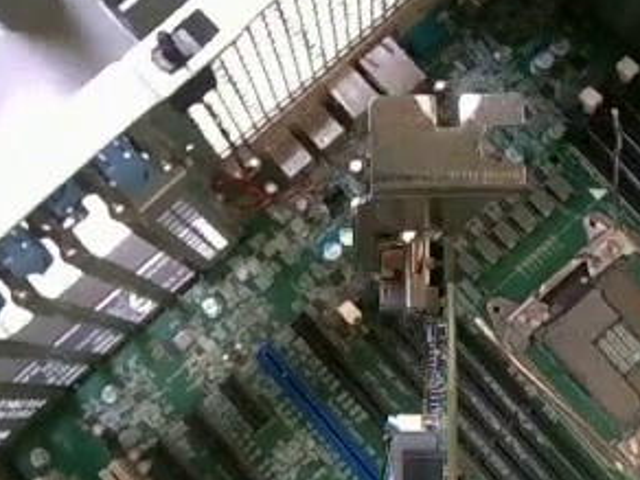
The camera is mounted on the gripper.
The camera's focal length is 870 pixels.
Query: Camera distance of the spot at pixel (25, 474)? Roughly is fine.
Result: 37 centimeters
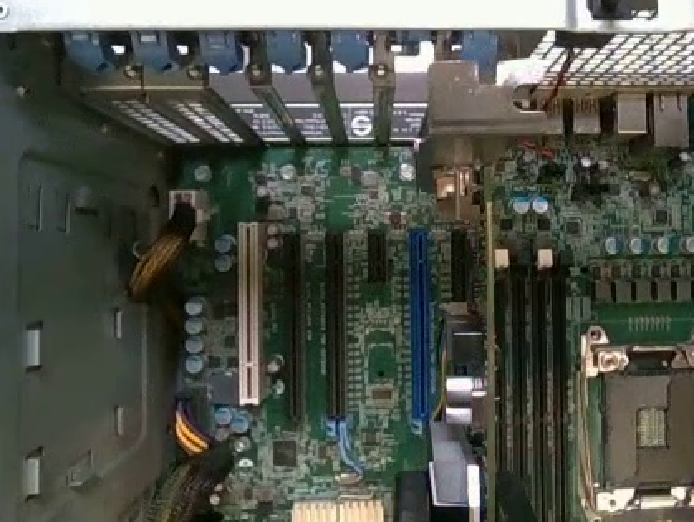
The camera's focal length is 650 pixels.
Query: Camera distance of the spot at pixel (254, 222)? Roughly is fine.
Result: 31 centimeters
